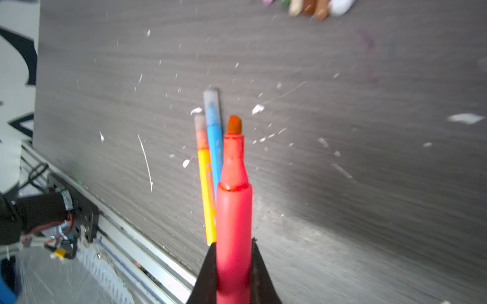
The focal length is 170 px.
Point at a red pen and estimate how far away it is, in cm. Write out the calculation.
Position in the image: (234, 189)
Edge pixels: (216, 209), (251, 210)
Apparent span = √((251 − 216)² + (210 − 209)²) = 35 px
Physical span ≈ 1.4 cm
Distance from the camera = focal length × physical span ÷ apparent span = 170 × 1.4 ÷ 35 = 6.8 cm
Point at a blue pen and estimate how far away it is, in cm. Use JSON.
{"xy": [210, 94], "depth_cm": 17.7}
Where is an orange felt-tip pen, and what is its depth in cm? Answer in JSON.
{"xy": [200, 120], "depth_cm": 18.2}
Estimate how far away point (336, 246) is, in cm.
13.8
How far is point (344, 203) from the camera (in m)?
0.135
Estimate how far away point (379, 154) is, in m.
0.125
